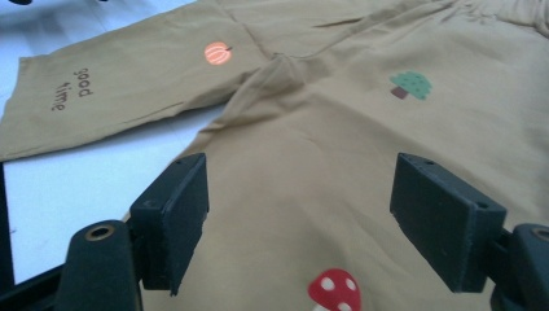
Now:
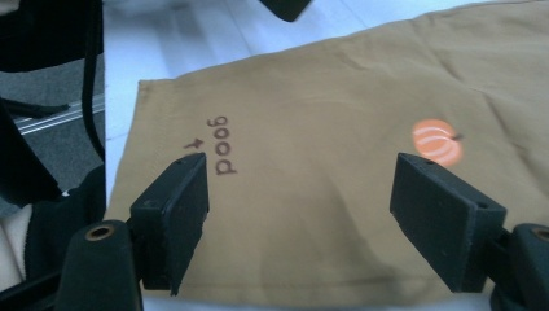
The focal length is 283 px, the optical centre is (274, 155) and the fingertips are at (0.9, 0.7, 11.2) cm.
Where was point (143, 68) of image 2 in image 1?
[20, 53]
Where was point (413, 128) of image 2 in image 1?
[205, 50]
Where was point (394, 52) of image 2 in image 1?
[200, 14]
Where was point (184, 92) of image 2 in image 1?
[55, 61]
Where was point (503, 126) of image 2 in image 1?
[252, 37]
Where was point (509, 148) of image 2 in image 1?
[254, 47]
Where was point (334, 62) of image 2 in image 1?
[162, 27]
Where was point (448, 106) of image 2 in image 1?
[223, 33]
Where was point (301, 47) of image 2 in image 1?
[139, 22]
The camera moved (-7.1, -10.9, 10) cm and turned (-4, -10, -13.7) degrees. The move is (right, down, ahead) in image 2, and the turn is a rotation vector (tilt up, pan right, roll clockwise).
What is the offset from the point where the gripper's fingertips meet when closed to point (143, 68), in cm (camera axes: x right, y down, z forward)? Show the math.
In image 1: (20, 53)
Lens distortion: small
Without the rotation = (20, 53) rotated by (4, 10, 13.7) degrees = (120, -3)
Disparity in y = -3 − 68 = -71 px
Pixels from centre = -3 − 155 = -158 px
Depth = (focal length × move down − pixels from centre × move ahead) ÷ disparity = (283 × (-10.9) − (-158) × 10) ÷ (-71) = (-3084.7 − (-1580)) ÷ (-71) = -1504.7 ÷ (-71) = 21.2 cm
Right of the camera ≈ -9.9 cm
Down from the camera ≈ -6.6 cm
Offset = (right, down, depth) − fingertips = (-9.9, -6.6, 21.2) − (0.9, 0.7, 11.2) = (-10.8, -7.3, 10.0) cm
Between the fingers? no
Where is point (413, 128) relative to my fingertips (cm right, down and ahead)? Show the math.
In image 1: (205, 50)
Lens distortion: small
Without the rotation = (205, 50) rotated by (4, 10, 13.7) degrees = (283, 22)
Disparity in x = 283 − 413 = -130 px
Pixels from centre = 283 − 274 = 9 px
Depth = (focal length × move right − pixels from centre × move ahead) ÷ disparity = (283 × (-7.1) − 9 × 10) ÷ (-130) = (-2009.3 − 90) ÷ (-130) = -2099.3 ÷ (-130) = 16.1 cm
Right of the camera = (x − centre x) × depth ÷ focal length = (413 − 274) × 16.1 ÷ 283 = 7.9 cm
Down from the camera = (y − centre y) × depth ÷ focal length = (128 − 155) × 16.1 ÷ 283 = -1.5 cm
Offset = (right, down, depth) − fingertips = (7.9, -1.5, 16.1) − (0.9, 0.7, 11.2) = (7.0, -2.2, 4.9) cm
Between the fingers? no
